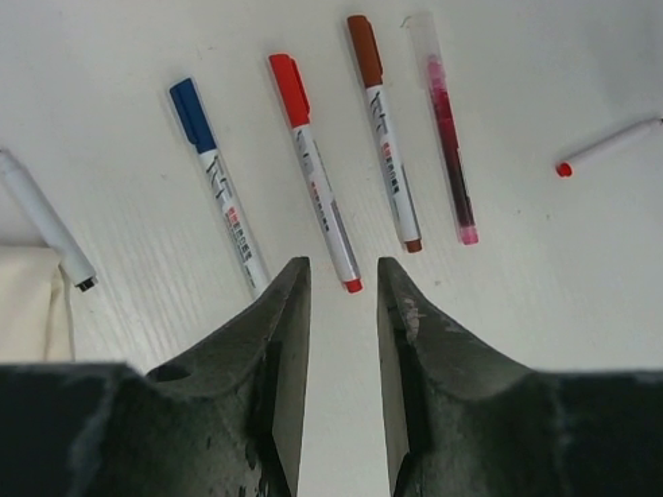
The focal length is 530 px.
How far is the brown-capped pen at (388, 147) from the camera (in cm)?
30.7
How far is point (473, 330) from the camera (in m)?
0.33
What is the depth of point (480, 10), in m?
0.33
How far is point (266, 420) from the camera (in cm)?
6.9
